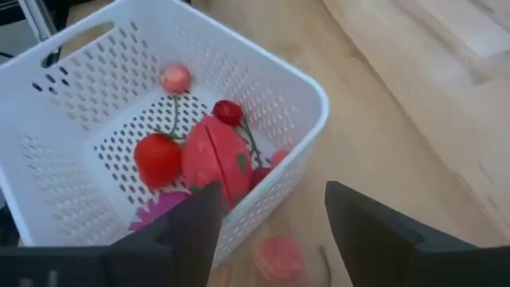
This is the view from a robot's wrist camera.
How far from the red fruit near <156, 150> is the small pink fruit near <176, 78> in meters? Tell me briefly.
Straight-line distance, the small pink fruit near <176, 78> to the red fruit near <156, 150>: 0.088 meters.

